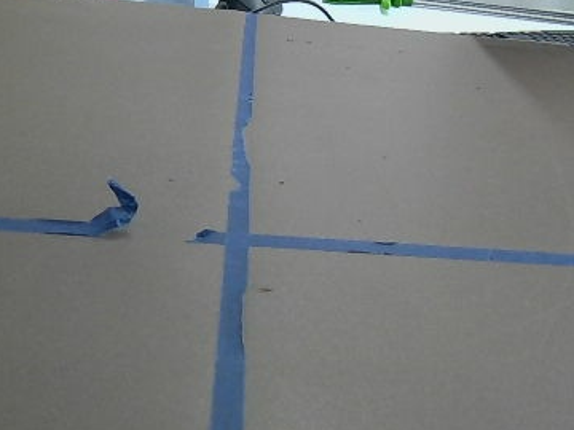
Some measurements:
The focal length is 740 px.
How far away does the spot at pixel 439,230 sit from the point where this was shot?
Answer: I'd say 0.348 meters.
Work out how far the spot at pixel 225,32 is from the camera's viewpoint.
Answer: Its depth is about 0.606 meters.
Looking at this photo, is the spot at pixel 283,322 or the spot at pixel 343,226 farther from where the picture was taken?
Answer: The spot at pixel 343,226 is the farther one.
